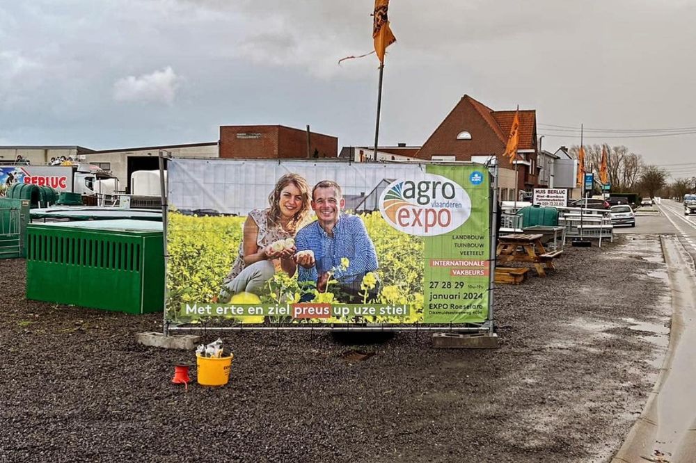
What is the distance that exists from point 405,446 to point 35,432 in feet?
8.88

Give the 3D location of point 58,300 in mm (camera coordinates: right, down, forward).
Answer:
(-4366, 1045, 10078)

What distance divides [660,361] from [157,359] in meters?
5.66

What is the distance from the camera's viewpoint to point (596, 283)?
48.0 ft

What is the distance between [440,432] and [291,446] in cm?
117

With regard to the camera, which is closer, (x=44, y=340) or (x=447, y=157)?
(x=44, y=340)

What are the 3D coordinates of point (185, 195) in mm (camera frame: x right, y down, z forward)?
(-1767, -390, 7258)

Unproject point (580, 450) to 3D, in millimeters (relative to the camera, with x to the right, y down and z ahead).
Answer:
(1704, 1612, 4902)

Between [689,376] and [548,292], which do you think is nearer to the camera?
[689,376]

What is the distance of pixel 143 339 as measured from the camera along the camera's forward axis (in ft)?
25.2

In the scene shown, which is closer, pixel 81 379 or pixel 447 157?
pixel 81 379

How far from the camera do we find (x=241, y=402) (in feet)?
18.7

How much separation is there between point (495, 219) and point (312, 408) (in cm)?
334

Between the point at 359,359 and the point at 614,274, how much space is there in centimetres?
1105

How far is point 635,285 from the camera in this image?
14.4 meters

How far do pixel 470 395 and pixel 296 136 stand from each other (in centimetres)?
5949

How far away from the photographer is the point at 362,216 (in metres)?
7.41

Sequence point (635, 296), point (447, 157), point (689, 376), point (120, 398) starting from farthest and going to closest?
point (447, 157), point (635, 296), point (689, 376), point (120, 398)

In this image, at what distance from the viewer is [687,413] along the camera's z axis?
19.4 ft

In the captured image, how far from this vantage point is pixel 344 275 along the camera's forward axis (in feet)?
24.5

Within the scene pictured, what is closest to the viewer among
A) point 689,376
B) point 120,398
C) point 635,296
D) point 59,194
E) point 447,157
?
point 120,398

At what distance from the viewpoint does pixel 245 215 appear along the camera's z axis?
730 cm

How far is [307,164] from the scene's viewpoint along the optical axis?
287 inches
